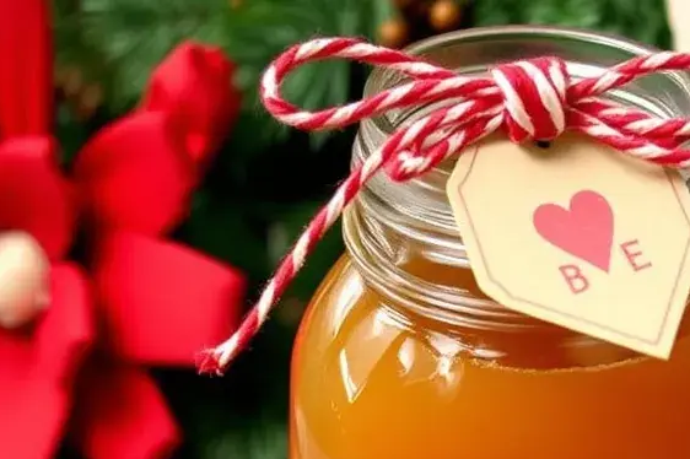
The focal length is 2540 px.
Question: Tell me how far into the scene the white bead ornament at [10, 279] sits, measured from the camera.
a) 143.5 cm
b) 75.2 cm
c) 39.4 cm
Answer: b

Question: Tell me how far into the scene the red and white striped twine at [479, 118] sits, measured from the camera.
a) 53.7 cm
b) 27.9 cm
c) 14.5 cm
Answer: a

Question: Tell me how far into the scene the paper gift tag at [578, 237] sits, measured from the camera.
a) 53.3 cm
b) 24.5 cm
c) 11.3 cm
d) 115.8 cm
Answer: a

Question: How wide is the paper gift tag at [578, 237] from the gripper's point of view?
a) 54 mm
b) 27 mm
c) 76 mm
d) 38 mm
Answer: d

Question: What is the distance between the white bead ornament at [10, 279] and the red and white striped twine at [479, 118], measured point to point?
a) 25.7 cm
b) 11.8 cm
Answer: a

